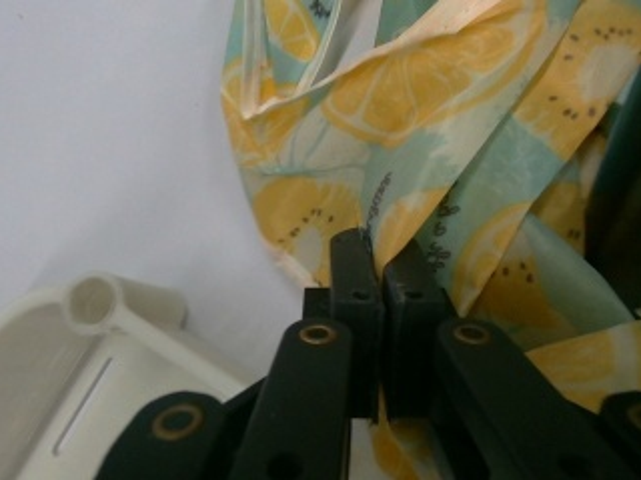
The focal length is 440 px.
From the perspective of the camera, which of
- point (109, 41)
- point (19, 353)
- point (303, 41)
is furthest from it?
point (109, 41)

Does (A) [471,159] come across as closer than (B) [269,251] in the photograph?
Yes

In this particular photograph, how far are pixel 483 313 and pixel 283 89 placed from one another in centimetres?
9.9

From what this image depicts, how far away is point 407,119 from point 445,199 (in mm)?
24

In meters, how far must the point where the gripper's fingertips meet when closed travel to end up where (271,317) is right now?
0.042

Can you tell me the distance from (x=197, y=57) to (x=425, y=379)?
0.479 feet

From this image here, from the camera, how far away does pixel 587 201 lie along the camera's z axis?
0.363 feet

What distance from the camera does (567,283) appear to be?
0.314 ft

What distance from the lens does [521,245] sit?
0.097m

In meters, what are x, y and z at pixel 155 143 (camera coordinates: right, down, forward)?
(-0.061, -0.036, 0.162)

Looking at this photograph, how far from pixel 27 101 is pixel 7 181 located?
1.35 inches

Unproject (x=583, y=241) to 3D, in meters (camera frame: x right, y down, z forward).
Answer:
(0.066, 0.000, 0.108)

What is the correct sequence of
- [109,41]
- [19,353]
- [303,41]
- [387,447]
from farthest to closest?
[109,41] → [303,41] → [19,353] → [387,447]

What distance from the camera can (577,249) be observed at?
0.342 feet

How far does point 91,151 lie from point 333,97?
99mm

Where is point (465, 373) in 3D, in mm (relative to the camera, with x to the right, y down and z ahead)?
(21, 19, 62)

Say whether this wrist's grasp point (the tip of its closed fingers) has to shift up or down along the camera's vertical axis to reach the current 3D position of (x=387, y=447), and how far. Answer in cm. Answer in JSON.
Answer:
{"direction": "down", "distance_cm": 3.4}

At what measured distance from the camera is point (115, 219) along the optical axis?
6.23 inches

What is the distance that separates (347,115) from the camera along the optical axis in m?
0.124

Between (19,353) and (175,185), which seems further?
(175,185)

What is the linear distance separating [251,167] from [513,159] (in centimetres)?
7.9

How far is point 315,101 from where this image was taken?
13.4cm

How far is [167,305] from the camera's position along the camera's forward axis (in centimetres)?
13.4

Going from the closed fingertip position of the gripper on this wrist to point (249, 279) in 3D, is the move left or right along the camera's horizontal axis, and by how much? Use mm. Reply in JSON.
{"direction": "left", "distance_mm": 34}

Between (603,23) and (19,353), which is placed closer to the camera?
(603,23)

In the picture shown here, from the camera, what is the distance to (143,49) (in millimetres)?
172

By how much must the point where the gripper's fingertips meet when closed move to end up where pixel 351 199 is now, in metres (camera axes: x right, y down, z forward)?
(-0.002, -0.019, 0.011)
